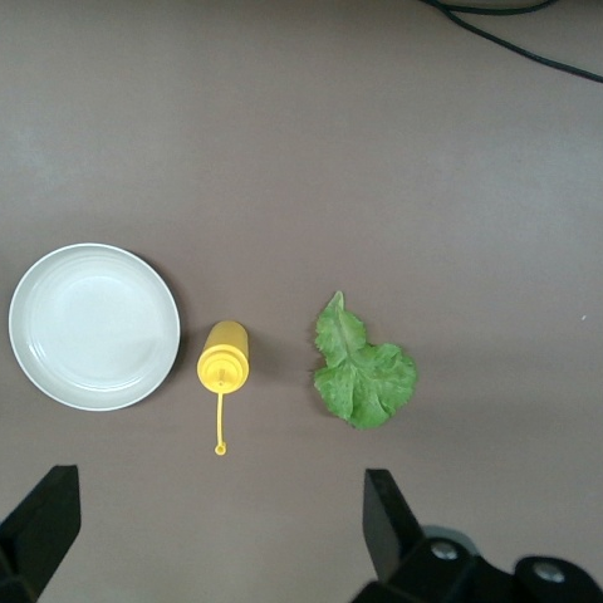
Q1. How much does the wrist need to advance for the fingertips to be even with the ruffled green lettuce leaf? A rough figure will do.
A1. In the pointing direction, the distance still to close between the jaws and the ruffled green lettuce leaf is 41 centimeters.

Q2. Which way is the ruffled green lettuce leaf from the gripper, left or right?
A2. Relative to the end effector, the ruffled green lettuce leaf falls on the right.

